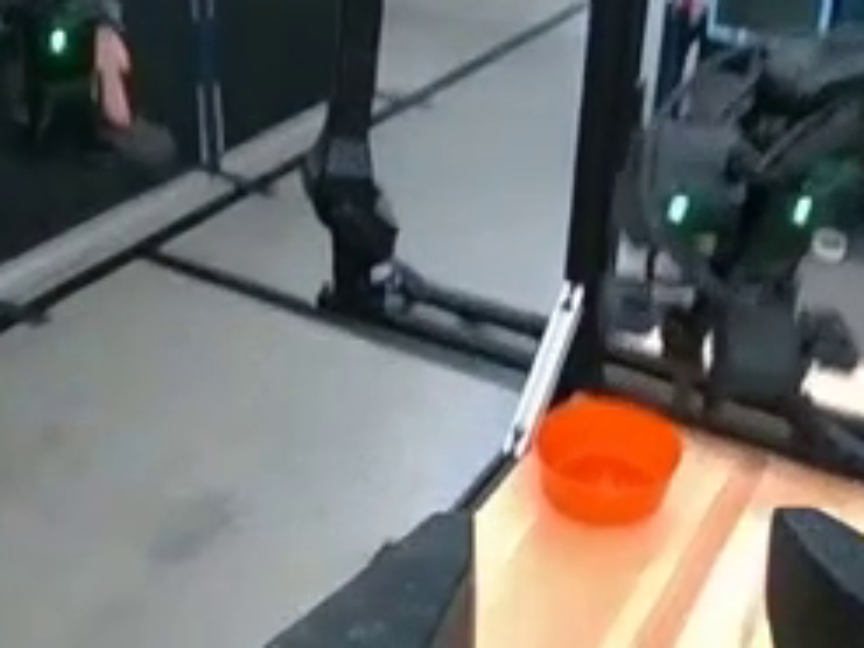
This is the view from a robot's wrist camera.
1. Would the orange-red bowl at x=610, y=443 go between two walls 20 centimeters apart?
Yes.
2. Estimate the distance from the camera to the orange-red bowl at x=610, y=443. Reply in plain English.
The camera's distance to the orange-red bowl at x=610, y=443 comes out to 90.5 centimeters.
